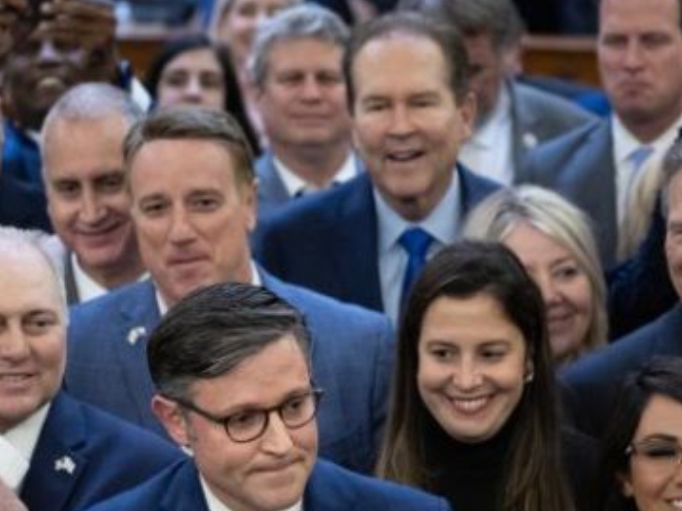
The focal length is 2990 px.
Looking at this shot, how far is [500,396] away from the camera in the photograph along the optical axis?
4.98m

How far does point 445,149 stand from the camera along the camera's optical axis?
6.22m

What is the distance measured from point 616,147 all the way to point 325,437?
1.86 metres

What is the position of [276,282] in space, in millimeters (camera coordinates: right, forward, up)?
(-122, 5664, -50)

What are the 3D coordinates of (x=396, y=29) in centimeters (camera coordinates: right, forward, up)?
(12, 637, 48)

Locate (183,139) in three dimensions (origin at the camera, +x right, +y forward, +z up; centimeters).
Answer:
(-29, 557, 22)

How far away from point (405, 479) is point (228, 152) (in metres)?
0.85

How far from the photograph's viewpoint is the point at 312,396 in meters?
4.46

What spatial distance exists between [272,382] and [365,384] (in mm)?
963

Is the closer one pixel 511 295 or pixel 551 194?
pixel 511 295

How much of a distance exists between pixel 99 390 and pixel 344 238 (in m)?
0.88

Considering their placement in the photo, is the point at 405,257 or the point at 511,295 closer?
the point at 511,295

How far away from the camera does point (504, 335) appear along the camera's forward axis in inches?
196

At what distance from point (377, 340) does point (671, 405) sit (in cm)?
74

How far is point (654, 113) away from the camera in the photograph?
272 inches

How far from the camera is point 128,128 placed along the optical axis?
6.02 metres

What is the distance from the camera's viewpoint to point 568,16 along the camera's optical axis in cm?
1072

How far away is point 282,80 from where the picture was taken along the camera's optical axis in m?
6.94

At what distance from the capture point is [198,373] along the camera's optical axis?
14.5ft

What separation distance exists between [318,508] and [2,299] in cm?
84
